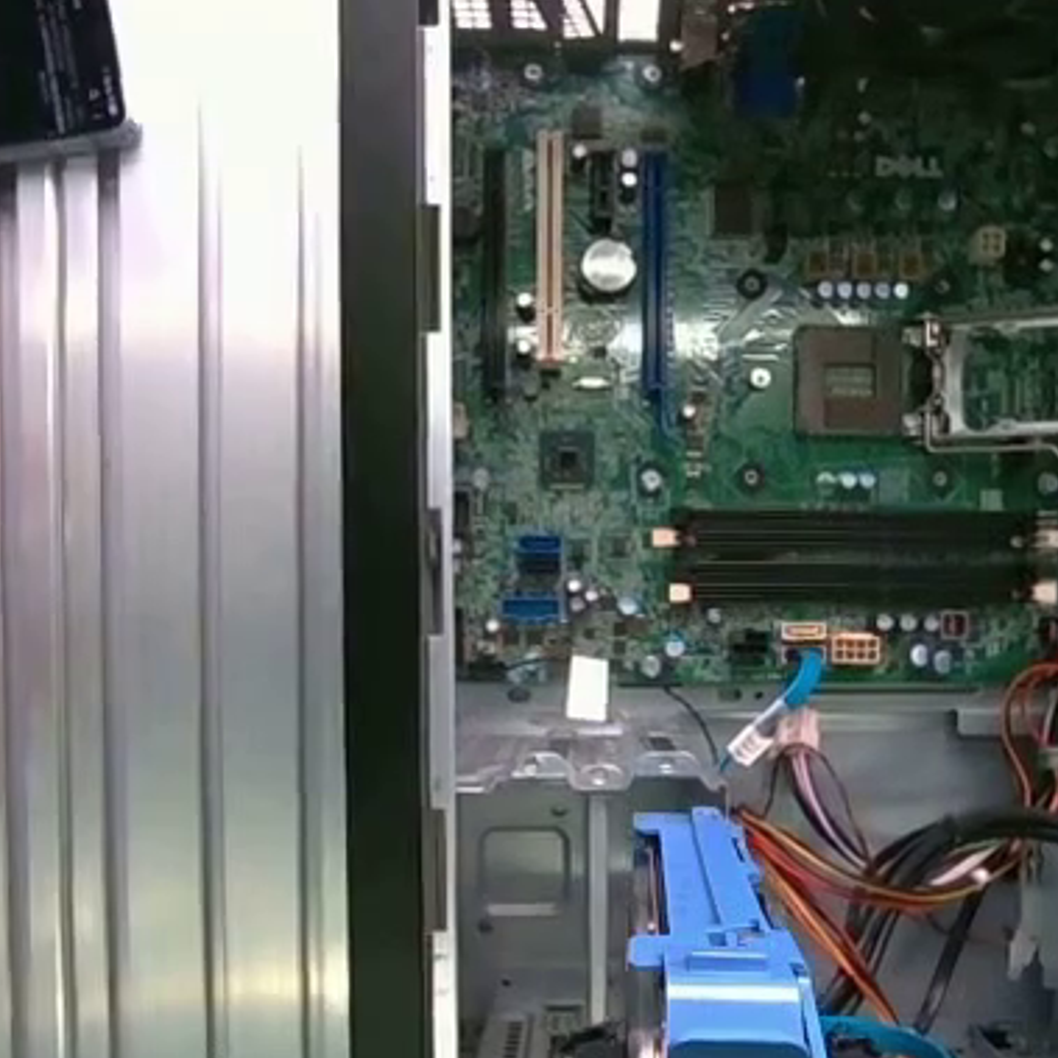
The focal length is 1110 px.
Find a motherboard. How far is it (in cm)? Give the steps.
Position in the image: (777, 339)
Opposite edges: (773, 101), (773, 679)
Apparent size = 679 - 101 = 578 px
Real size ≈ 22.4 cm
Depth = focal length · real size / apparent size = 1110 · 22.4 / 578 = 43.0 cm
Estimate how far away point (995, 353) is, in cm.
43.1
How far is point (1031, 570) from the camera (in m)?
0.420
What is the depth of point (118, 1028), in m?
0.454
